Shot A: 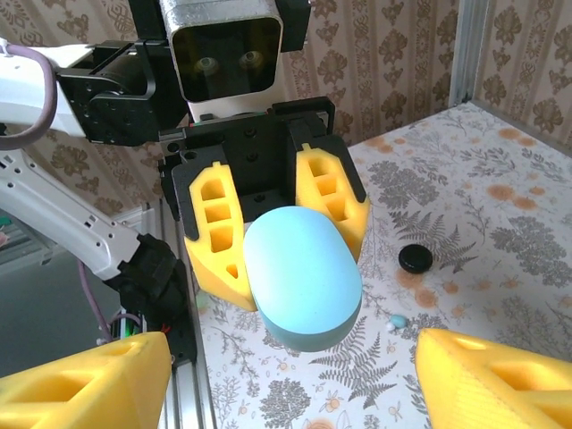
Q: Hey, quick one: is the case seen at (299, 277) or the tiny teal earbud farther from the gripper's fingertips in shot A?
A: The tiny teal earbud.
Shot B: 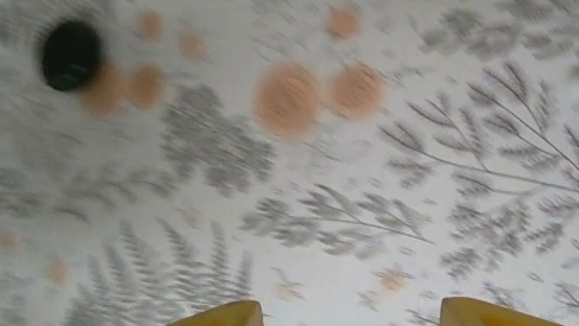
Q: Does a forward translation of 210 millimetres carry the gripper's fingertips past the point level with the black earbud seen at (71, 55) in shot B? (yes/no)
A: No.
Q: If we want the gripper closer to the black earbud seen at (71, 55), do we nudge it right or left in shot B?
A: Left.
